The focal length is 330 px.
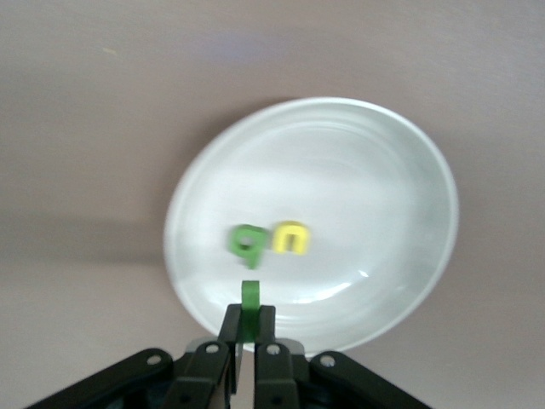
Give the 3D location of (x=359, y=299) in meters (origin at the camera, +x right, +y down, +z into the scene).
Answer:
(0.070, 0.077, 0.269)

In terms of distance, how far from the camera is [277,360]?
112 millimetres

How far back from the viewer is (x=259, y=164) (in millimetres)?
217

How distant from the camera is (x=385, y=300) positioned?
0.866 feet

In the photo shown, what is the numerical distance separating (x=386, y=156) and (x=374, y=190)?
26 millimetres

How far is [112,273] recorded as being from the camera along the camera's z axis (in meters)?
0.242

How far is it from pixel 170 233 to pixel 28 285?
12.6 centimetres

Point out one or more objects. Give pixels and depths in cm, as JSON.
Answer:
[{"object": "beige plate", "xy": [409, 255], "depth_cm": 25.2}]

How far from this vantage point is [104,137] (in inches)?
8.06

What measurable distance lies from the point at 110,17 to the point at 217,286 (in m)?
0.183

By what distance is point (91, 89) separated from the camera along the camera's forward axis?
7.62 inches

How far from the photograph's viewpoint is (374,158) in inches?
8.83

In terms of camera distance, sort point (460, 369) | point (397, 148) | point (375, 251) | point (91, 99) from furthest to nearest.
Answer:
point (460, 369), point (375, 251), point (397, 148), point (91, 99)

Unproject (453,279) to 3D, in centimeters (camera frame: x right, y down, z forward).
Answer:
(15.4, 6.4, 28.1)

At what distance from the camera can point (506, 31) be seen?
0.683 feet

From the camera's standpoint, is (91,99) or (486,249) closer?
(91,99)

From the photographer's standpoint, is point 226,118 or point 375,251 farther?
point 375,251

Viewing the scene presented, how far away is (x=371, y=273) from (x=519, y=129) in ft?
0.489
